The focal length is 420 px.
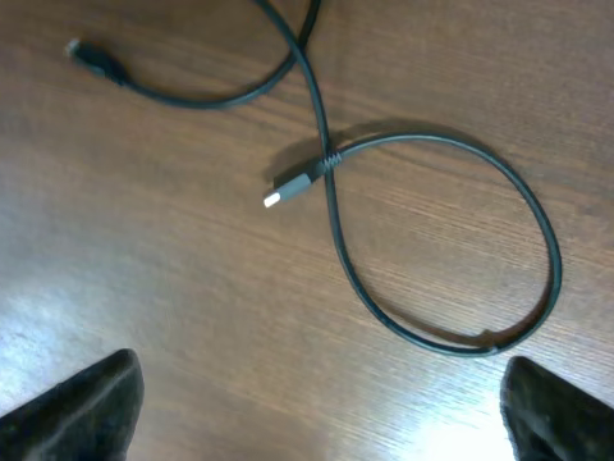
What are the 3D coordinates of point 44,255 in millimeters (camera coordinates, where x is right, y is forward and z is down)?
(-185, 300, 18)

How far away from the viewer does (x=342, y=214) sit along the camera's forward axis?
10.14 inches

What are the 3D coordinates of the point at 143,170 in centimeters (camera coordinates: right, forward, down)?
(-10.8, 28.0, -3.9)

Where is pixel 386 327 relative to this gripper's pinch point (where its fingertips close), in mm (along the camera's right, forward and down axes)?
(44, 155, 24)

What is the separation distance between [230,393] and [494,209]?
0.208m

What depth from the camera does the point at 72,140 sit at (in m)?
0.288

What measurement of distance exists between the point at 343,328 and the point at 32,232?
22.8 centimetres

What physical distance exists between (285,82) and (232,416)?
223mm

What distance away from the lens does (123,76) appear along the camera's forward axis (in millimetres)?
276

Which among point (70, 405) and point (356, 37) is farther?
point (356, 37)

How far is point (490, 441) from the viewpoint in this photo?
253mm

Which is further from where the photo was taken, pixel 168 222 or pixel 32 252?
pixel 32 252

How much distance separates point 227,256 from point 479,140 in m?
0.172

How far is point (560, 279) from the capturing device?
23.5 cm

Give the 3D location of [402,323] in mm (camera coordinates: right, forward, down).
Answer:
(60, 257, 58)

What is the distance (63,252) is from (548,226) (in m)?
0.317

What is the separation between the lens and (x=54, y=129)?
0.950ft

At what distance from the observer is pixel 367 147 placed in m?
0.251

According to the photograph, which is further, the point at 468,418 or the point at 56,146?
the point at 56,146

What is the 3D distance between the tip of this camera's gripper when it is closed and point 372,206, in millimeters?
170

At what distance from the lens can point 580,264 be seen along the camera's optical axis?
0.234 metres

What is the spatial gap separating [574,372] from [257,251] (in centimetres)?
20.7

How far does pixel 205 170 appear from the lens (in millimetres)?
272

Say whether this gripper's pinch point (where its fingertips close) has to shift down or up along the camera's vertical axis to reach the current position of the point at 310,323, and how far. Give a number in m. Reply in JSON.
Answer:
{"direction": "down", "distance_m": 0.025}

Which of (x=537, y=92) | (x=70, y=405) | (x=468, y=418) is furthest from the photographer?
(x=468, y=418)

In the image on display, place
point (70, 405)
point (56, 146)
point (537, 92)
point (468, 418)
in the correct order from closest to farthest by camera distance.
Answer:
point (70, 405) → point (537, 92) → point (468, 418) → point (56, 146)

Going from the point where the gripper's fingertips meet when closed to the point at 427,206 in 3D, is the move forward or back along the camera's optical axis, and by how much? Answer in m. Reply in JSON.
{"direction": "forward", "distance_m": 0.153}
